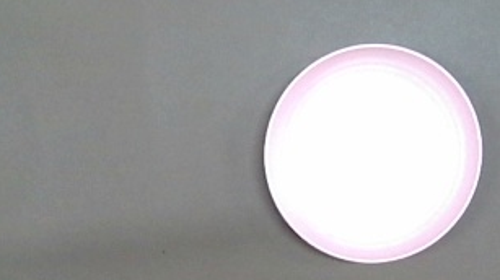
Seen from the camera, the pink plate lies at a depth of 58.6 cm.
The real-world width of the pink plate is close to 20.0 cm.
